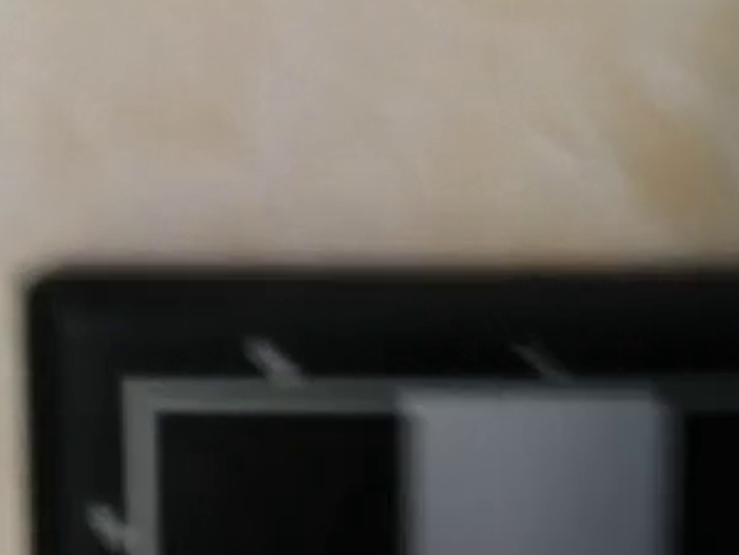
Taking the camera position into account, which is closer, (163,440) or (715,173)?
(163,440)

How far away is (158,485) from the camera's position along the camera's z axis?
14.6 centimetres

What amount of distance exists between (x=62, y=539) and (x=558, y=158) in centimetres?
7.9

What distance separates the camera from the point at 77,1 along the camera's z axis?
157 millimetres

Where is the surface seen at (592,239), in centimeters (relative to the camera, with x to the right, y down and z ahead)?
(2.9, -0.5, 16.5)

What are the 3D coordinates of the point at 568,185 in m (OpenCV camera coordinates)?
(0.026, -0.012, 0.164)

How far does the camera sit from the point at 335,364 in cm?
14.7

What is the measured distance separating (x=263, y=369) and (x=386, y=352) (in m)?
0.01

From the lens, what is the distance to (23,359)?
14.5cm

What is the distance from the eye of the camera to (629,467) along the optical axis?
151mm

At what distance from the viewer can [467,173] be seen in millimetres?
163

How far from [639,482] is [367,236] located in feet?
0.15

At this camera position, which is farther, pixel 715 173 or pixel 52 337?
pixel 715 173

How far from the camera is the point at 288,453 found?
0.15m

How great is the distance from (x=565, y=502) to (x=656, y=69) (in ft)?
0.19

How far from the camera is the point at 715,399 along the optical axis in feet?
0.50

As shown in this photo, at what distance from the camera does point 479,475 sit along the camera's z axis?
14.9cm

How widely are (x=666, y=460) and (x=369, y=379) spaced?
0.04 m

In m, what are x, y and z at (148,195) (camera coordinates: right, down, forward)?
(-0.028, -0.011, 0.159)

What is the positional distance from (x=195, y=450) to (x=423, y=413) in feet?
0.09
